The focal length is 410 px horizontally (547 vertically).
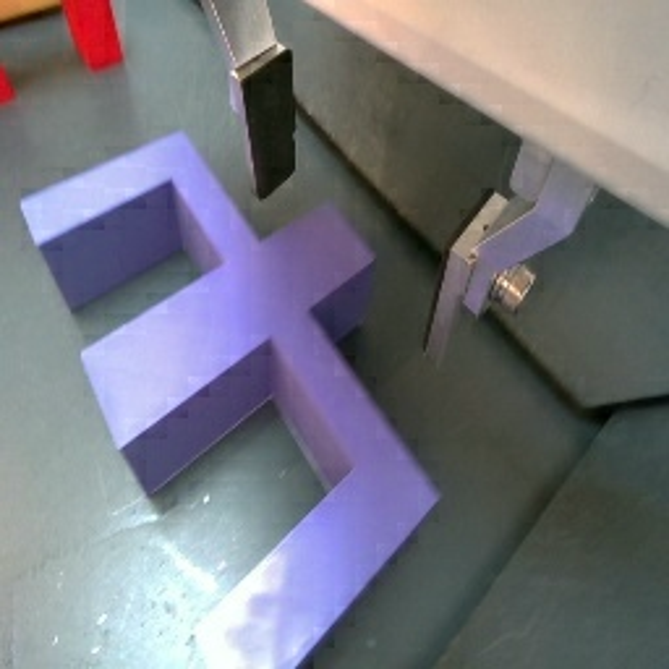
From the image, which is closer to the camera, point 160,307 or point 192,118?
point 160,307

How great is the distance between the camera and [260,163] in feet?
0.52

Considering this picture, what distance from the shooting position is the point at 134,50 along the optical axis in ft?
0.86

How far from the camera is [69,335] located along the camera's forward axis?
0.16m

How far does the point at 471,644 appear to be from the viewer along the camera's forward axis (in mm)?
117

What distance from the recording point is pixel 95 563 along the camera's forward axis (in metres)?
0.13

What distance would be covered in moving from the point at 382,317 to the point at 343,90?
10.3 centimetres

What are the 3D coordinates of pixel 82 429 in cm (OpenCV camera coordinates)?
(-8.9, 2.6, 14.7)

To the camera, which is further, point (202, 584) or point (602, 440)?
point (602, 440)

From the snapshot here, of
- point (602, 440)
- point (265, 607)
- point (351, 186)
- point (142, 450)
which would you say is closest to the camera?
point (265, 607)

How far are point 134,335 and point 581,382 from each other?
16.9 cm

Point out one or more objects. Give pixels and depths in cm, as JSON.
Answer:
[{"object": "wide crossbar", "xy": [184, 367], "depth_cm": 12.8}]

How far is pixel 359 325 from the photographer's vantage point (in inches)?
7.07

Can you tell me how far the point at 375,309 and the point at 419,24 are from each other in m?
0.12

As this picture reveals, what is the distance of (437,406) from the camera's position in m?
0.17

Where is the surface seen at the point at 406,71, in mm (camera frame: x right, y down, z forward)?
(40, -98, 202)

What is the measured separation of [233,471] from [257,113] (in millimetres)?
97

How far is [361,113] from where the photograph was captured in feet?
0.71
